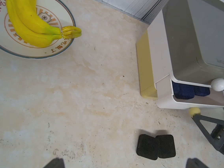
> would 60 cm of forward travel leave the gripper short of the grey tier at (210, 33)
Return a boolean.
False
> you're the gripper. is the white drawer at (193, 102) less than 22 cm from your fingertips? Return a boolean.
False
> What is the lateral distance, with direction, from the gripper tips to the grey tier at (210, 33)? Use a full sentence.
The side-to-side move that centers the gripper on the grey tier at (210, 33) is 19.2 cm to the right.
